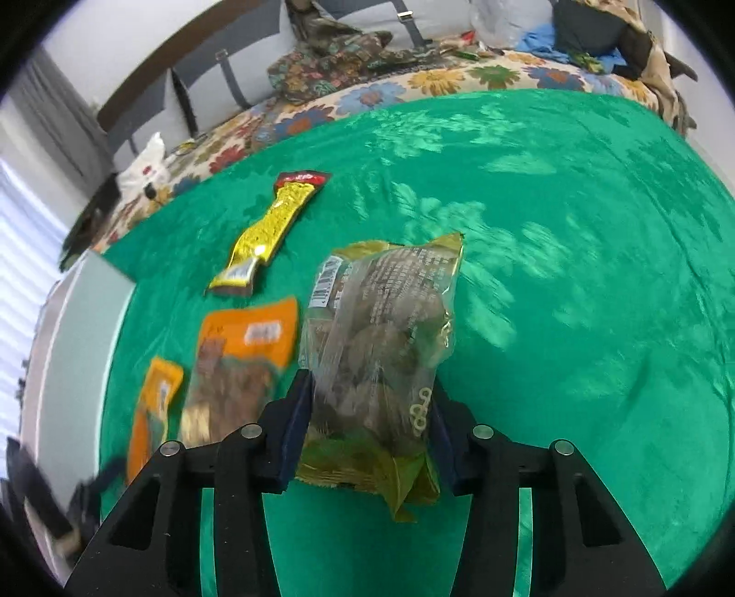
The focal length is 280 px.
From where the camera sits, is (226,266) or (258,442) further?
(226,266)

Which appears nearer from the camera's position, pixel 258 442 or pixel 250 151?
pixel 258 442

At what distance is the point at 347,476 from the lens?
0.098 m

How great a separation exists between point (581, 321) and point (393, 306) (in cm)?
11.7

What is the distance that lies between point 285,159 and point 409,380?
1.074ft

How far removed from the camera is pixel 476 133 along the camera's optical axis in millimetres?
233

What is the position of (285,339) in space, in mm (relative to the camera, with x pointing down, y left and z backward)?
(23, 51, -180)

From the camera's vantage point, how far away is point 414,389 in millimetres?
90

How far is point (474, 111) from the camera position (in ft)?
0.844

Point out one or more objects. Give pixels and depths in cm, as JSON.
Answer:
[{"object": "yellow packet", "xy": [271, 230], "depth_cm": 22.8}, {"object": "flowered cover", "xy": [414, 87], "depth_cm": 50.5}]

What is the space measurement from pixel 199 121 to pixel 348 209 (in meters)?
1.177

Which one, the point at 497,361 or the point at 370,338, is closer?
the point at 370,338

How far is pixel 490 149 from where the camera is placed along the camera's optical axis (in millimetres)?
216

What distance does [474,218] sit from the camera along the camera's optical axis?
0.603ft

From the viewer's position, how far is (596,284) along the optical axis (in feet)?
0.434

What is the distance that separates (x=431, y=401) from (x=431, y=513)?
0.073 m

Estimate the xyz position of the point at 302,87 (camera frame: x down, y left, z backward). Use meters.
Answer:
(-0.615, 0.174, -0.614)

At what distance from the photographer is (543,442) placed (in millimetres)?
108
